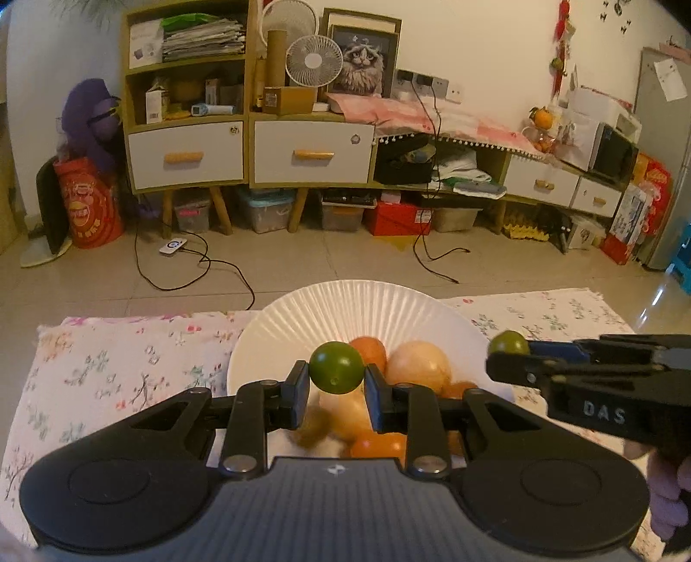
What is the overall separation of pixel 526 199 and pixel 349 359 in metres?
1.317

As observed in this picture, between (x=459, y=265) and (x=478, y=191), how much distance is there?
282 mm

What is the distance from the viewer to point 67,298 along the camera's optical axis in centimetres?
72.4

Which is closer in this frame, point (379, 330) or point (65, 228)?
point (379, 330)

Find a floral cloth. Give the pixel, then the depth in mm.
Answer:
[108, 368], 230 mm

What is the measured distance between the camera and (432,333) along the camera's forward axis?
27.7cm

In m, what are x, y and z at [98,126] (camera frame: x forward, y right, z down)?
(0.689, -0.736, -0.526)

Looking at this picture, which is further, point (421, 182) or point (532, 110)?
point (532, 110)

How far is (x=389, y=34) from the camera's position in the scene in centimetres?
86.8

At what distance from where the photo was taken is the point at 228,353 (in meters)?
0.264

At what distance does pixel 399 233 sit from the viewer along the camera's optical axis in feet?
3.709

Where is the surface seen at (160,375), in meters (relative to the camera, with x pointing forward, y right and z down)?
(0.237, -0.147, 0.067)

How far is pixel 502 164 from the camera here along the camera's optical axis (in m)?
1.015

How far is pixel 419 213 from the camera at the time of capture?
3.604ft

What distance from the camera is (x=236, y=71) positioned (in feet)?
2.639

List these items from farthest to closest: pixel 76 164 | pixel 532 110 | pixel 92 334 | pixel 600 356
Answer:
1. pixel 532 110
2. pixel 76 164
3. pixel 92 334
4. pixel 600 356

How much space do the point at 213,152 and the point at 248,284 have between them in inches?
16.06

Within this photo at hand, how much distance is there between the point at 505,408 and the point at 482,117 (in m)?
1.418
